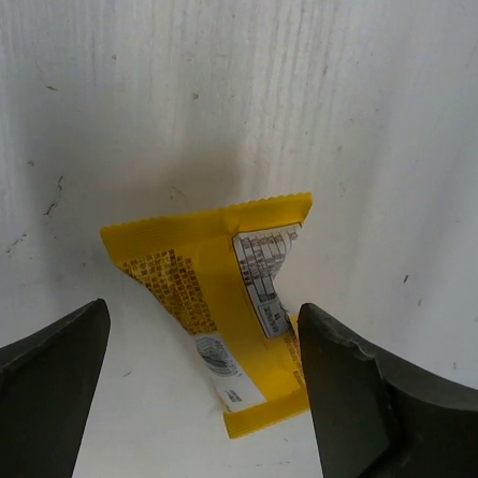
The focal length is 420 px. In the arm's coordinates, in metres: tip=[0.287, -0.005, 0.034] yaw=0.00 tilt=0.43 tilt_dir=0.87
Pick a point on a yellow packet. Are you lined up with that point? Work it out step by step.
Yellow packet: at (208, 263)
Spot straight below the gripper: (201, 310)
Offset right in the image: about 0.001 m
Offset up in the image: about 0.023 m
Image right, in the arm's axes = (cos(yaw), sin(yaw)) = (cos(0.00), sin(0.00)) = (1.000, 0.000)
Image up, in the arm's axes = (-sin(yaw), cos(yaw)) = (0.000, 1.000)
Move = offset right * image right + offset up * image up = 0.001 * (1.000, 0.000) + 0.023 * (0.000, 1.000) = (0.001, 0.023) m
New position = tip + move = (0.287, -0.005) + (0.001, 0.023) = (0.288, 0.018) m
Distance to move = sqrt(0.001^2 + 0.023^2) = 0.023 m
Lined up (within 0.02 m)? 0.023 >= 0.02, so no
